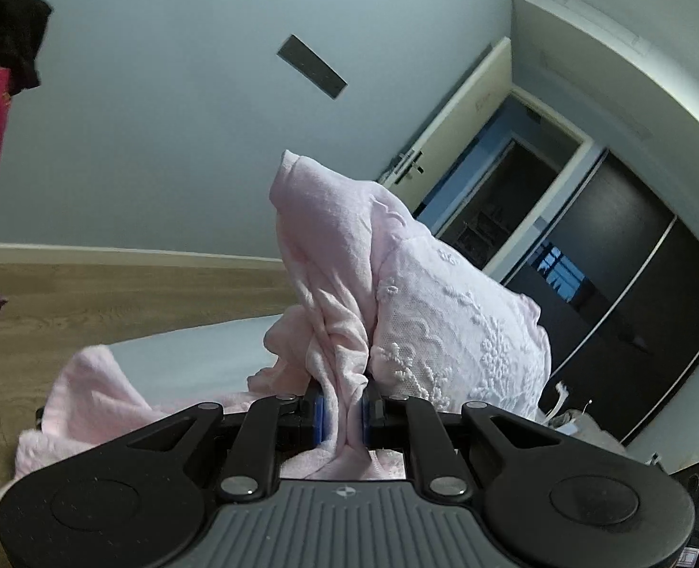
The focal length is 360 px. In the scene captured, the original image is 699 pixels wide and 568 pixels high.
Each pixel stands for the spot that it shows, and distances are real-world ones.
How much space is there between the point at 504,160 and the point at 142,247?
11.534 feet

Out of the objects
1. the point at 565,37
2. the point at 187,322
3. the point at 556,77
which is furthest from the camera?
the point at 556,77

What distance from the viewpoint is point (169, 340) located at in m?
0.478

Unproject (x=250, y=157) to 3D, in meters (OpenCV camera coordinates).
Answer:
(-0.382, -0.490, 1.282)

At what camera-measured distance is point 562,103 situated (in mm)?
2141

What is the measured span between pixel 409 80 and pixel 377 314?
177.0cm

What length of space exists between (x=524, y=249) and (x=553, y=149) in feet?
4.764

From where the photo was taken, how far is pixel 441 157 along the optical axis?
230.5 centimetres

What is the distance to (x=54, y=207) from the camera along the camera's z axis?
0.805 metres

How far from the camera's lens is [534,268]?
94.08 inches

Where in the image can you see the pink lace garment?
[438,322]

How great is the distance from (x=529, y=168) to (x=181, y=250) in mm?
3474

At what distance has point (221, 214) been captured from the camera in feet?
4.603

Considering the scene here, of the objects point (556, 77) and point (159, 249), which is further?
point (556, 77)

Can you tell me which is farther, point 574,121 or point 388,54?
point 574,121

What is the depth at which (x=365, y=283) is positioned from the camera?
0.135m

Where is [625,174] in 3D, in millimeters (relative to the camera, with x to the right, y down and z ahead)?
(2091, -855, 2006)

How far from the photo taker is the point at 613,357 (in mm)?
2067
